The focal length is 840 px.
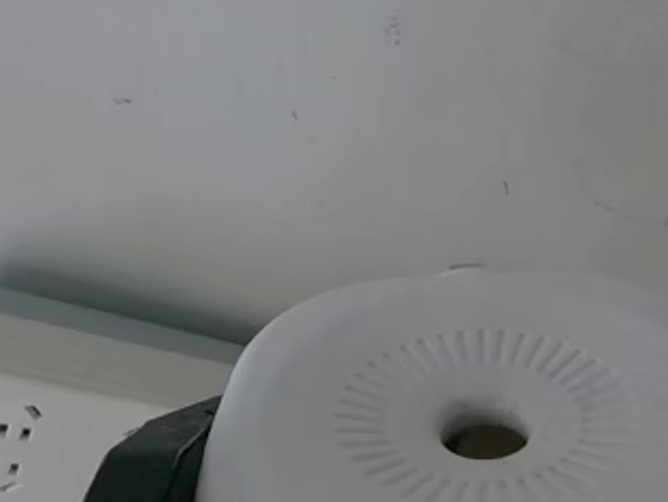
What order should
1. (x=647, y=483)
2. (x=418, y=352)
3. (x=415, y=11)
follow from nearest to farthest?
(x=647, y=483) < (x=418, y=352) < (x=415, y=11)

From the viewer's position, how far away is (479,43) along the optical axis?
20.7cm

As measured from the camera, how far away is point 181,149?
0.732 ft

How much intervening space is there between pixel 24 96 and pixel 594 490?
0.183m

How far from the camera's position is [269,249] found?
0.245 m

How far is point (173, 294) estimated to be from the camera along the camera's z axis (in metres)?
0.253

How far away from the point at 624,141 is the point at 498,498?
176 mm

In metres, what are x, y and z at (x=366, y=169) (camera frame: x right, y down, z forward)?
(0.009, -0.022, 0.228)

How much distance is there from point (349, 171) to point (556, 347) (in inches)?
5.84

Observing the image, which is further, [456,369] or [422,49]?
[422,49]

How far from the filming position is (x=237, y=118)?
0.715 feet

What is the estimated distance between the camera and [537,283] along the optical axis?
0.309 feet

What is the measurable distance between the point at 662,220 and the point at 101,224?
160 millimetres

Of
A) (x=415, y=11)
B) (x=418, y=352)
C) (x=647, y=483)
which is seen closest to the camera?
(x=647, y=483)

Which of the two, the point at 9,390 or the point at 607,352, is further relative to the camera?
the point at 9,390

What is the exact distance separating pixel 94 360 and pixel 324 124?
9.3 cm

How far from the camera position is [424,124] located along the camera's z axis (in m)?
0.220

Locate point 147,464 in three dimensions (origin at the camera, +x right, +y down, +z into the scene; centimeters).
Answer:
(-1.7, 1.9, 7.4)

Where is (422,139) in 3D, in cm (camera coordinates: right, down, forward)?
(2.4, -2.9, 22.2)

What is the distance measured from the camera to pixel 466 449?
8.3cm

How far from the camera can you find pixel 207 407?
90mm

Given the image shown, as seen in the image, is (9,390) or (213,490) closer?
(213,490)
